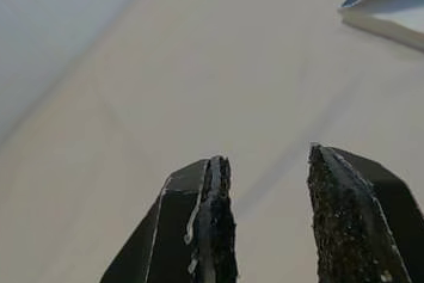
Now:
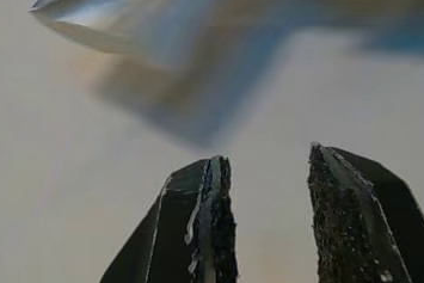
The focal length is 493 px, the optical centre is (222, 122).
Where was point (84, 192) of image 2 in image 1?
hidden
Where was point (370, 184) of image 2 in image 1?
on the gripper
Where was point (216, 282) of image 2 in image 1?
on the gripper
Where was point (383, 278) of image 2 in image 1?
on the gripper
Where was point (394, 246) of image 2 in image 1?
on the gripper
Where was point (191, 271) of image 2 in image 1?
on the gripper
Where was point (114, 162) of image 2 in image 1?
hidden
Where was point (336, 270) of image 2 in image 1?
on the gripper
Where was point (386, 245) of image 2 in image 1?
on the gripper
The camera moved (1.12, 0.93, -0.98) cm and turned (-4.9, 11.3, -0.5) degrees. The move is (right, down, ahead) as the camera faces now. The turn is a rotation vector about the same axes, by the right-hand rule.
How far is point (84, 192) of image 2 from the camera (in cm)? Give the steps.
In image 1: hidden, so can't triangulate
Depth ≈ 27.2 cm
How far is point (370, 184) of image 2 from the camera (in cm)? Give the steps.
In image 1: it moves with the camera, so can't triangulate
Depth ≈ 7.8 cm
